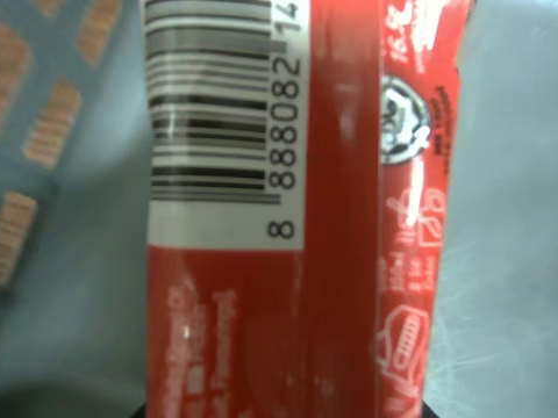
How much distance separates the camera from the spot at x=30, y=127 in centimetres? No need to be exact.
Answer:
10cm
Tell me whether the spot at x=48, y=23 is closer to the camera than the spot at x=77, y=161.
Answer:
yep
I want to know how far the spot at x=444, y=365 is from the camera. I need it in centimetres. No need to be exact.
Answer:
13cm
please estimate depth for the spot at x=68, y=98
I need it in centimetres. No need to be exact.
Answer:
11cm
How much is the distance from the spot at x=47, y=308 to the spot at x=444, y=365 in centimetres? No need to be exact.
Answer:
13cm
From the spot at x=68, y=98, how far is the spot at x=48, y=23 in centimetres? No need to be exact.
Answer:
2cm
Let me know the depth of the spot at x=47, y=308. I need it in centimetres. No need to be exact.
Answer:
12cm
